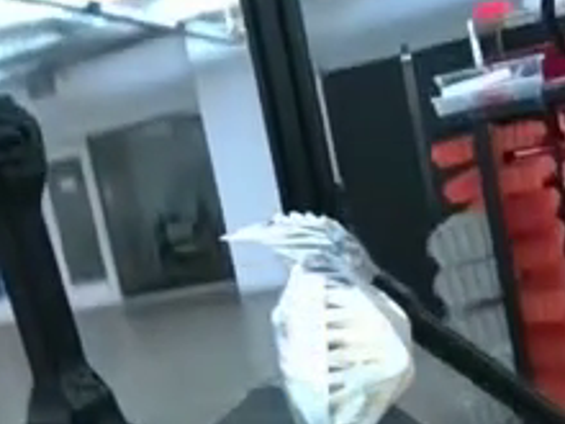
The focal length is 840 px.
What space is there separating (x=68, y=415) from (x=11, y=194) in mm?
189

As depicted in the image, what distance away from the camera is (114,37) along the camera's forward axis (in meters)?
5.006

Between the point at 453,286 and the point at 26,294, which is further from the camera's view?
the point at 453,286

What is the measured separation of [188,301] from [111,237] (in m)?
0.627

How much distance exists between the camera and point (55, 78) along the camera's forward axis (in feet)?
16.547

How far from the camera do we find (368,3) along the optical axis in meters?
4.551

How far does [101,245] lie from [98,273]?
178 mm

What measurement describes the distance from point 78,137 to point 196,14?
1.025m

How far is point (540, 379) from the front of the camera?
245.1 cm

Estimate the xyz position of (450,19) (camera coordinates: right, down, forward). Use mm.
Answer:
(857, -984, 4452)

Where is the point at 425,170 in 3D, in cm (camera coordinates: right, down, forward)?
(44.0, -12.3, 265.8)

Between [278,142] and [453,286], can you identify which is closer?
[278,142]

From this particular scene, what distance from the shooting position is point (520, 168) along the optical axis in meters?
2.424

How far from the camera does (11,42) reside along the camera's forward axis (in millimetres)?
4837

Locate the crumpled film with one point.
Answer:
(322, 368)

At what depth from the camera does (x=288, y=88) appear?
61.7cm

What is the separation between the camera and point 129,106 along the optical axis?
16.532 feet
